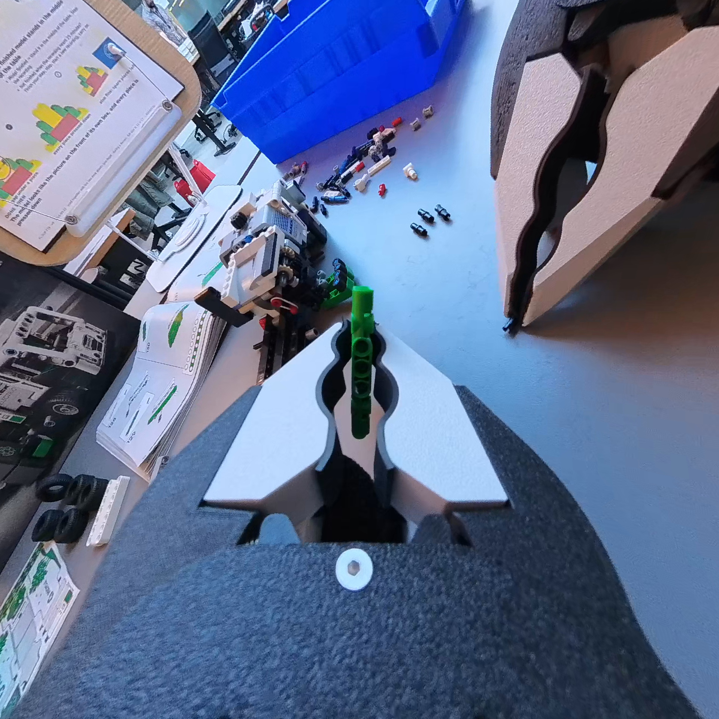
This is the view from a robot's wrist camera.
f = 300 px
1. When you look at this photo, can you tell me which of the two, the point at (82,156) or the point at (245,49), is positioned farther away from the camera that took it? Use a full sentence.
Of the point at (82,156) and the point at (245,49), the one sitting further away is the point at (245,49).
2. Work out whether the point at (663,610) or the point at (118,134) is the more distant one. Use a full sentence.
Between the point at (663,610) and the point at (118,134), the object deeper in the scene is the point at (118,134).
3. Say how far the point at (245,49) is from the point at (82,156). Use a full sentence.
The 3D distance between the point at (245,49) and the point at (82,156) comes to 509.9 centimeters.
